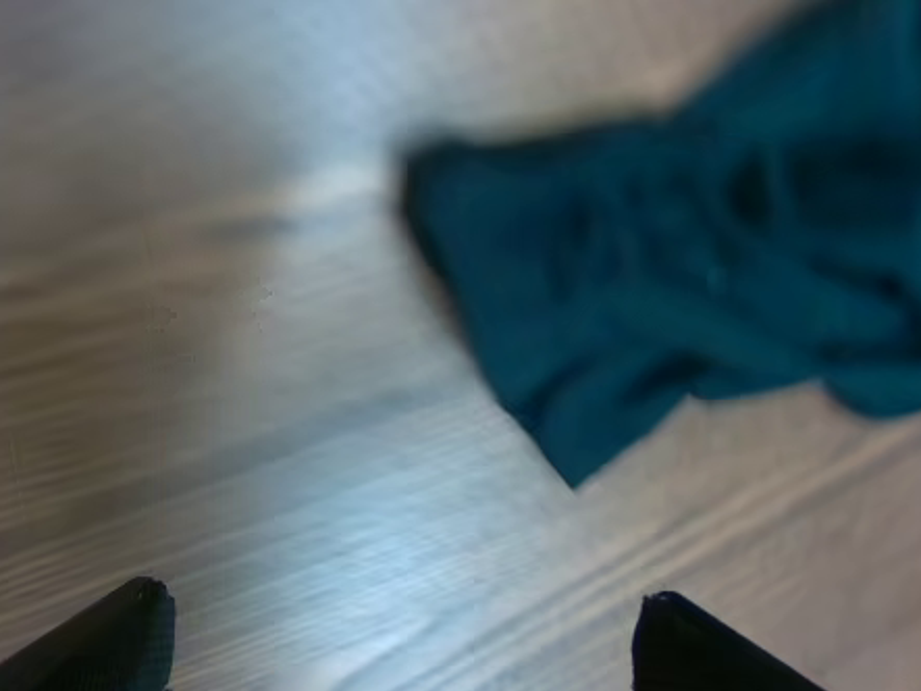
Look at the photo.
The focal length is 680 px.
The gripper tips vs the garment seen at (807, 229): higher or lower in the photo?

Lower

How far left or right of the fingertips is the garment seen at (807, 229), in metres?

Right 0.142 metres

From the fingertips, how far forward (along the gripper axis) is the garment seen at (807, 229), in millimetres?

166 millimetres

